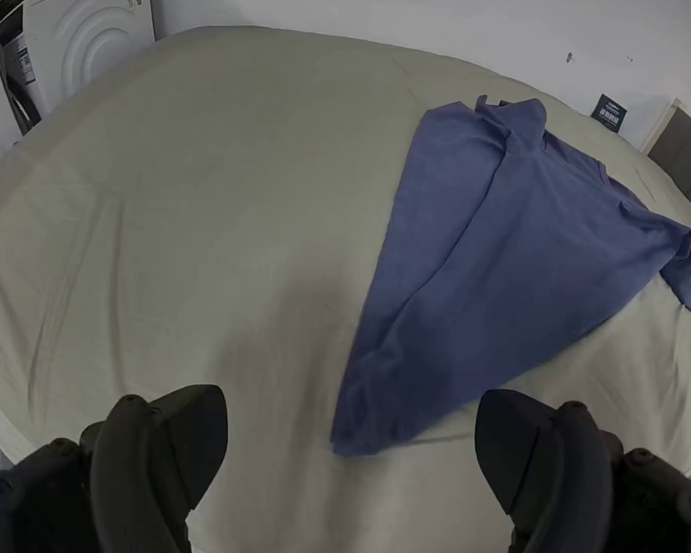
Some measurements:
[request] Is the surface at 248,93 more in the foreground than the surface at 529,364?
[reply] no
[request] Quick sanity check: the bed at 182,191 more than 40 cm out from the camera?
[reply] no
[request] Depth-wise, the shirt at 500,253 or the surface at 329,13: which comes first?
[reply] the shirt at 500,253
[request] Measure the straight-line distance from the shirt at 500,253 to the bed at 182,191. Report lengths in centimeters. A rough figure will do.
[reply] 31 cm
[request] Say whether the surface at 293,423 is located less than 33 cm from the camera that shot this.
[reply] yes
